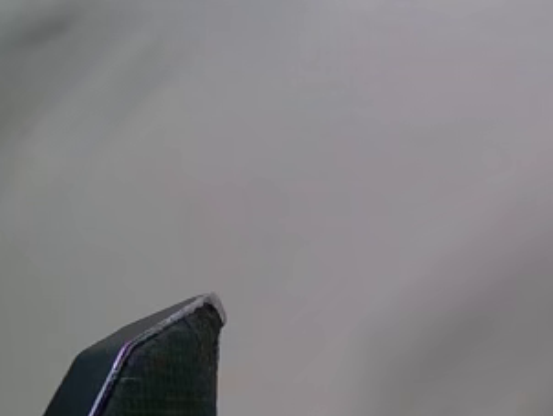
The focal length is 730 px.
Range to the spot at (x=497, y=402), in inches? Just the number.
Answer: 6.1
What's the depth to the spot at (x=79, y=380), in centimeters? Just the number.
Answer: 7.6
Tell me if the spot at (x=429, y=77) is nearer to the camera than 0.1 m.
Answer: No.
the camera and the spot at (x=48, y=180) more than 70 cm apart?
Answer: No.
